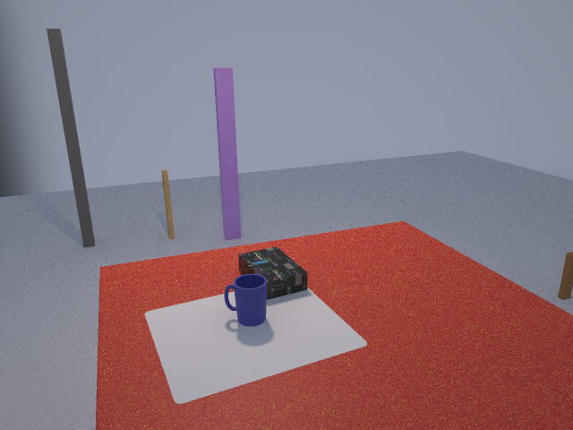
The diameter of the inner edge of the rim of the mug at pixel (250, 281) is 2.8 in.
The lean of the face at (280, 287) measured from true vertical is 0°.
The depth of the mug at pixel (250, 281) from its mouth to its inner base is 4.0 in.
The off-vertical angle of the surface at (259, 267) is 89°.
